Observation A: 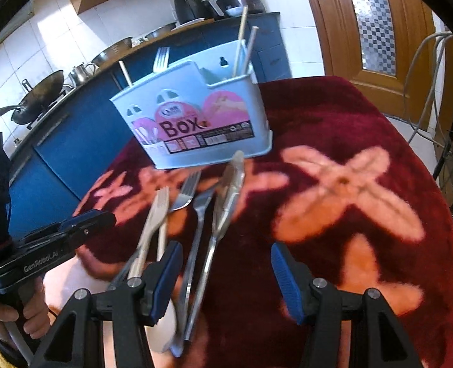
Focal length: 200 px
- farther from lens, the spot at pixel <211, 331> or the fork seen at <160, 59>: the fork seen at <160, 59>
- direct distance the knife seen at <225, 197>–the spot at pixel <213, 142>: 84mm
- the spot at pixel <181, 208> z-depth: 214mm
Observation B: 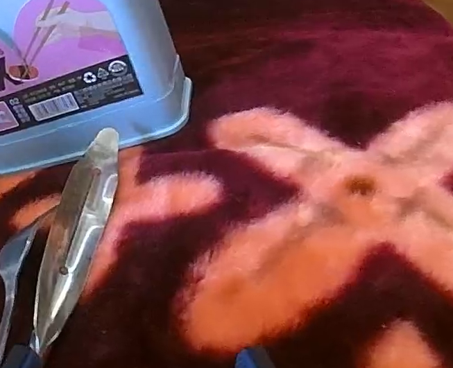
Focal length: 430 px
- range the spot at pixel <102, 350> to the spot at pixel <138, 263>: 38mm
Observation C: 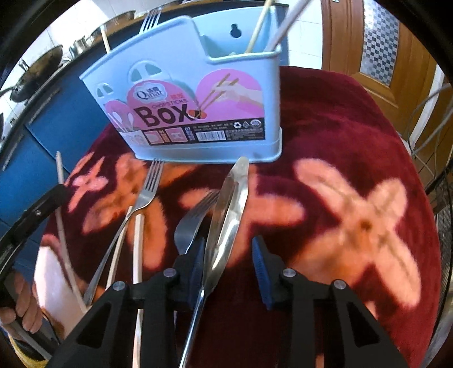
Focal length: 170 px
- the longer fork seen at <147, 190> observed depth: 170mm
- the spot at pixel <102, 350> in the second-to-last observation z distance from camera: 133mm
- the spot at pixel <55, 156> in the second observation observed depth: 234mm
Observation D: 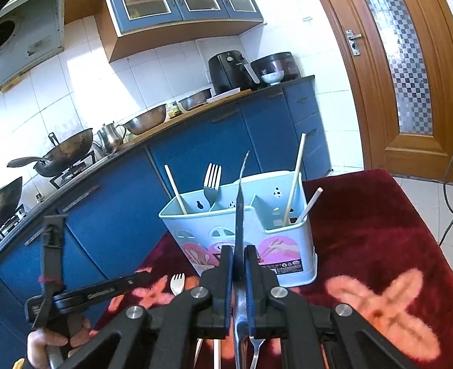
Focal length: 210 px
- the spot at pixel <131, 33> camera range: 767mm
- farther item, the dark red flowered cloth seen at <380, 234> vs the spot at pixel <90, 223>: the spot at pixel <90, 223>
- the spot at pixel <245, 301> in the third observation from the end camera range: 138mm
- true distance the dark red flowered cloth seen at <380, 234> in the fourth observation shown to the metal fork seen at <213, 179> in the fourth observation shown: 278mm
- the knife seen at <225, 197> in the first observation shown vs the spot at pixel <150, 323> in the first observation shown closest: the spot at pixel <150, 323> in the first observation shown
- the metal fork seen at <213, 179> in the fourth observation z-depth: 297mm
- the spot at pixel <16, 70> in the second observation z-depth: 194mm
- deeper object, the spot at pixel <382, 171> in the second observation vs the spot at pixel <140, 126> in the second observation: the spot at pixel <140, 126> in the second observation
